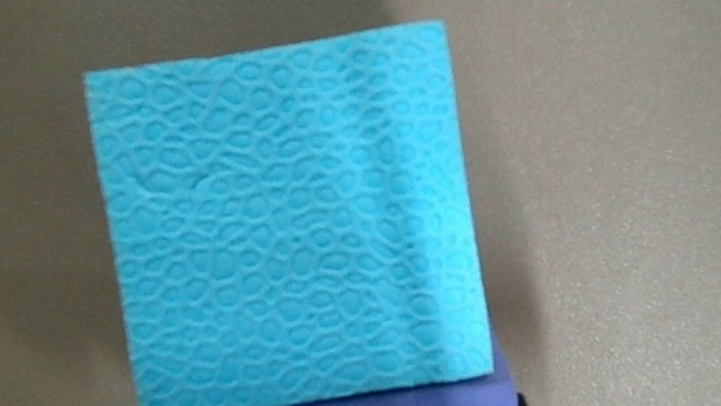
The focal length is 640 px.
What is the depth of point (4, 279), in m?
0.167
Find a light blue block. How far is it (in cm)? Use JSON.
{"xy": [284, 184], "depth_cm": 10.2}
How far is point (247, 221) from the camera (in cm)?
10.3
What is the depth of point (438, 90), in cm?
10.1
